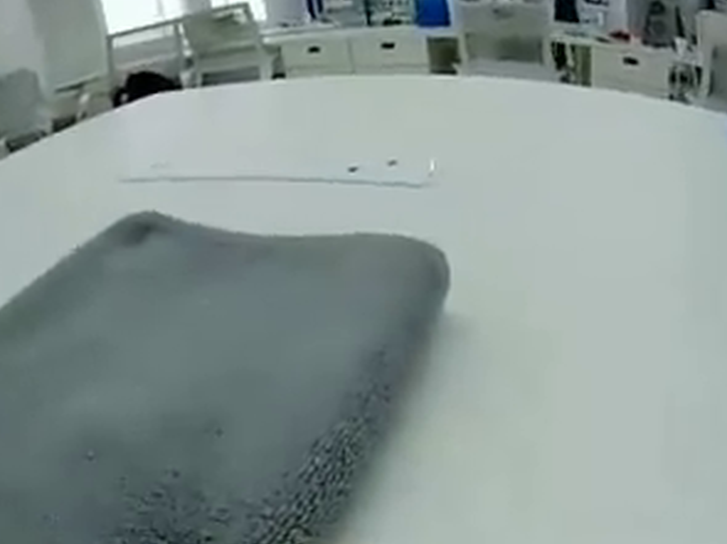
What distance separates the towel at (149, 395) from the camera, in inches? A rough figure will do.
6 inches.
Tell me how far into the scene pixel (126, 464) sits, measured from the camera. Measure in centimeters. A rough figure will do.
13 centimeters.
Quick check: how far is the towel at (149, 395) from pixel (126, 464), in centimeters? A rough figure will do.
3 centimeters.
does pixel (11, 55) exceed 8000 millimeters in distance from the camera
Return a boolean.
False
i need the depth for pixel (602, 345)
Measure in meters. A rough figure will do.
0.20 meters.
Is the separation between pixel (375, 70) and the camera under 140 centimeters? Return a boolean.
False
